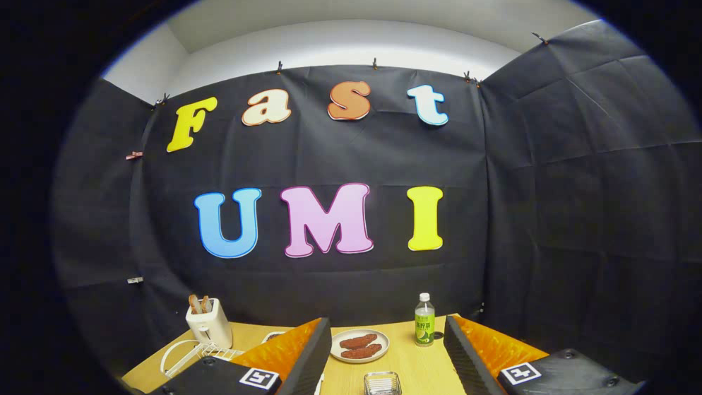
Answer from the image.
[request] please estimate depth for the pale dish at 359,345
(in cm)
[reply] ~57.3 centimeters.
[request] Assess if the green-labelled bottle at 424,320 is at a larger distance from the camera than the spot at 429,251. (yes/no)
[reply] No.
[request] camera to the white toaster at 209,322 distance pls
(in cm)
[reply] ~51.3 centimeters.
[request] What's the distance between the white toaster at 209,322 and the green-labelled bottle at 424,320, in cm?
[reply] ~66.8 centimeters.
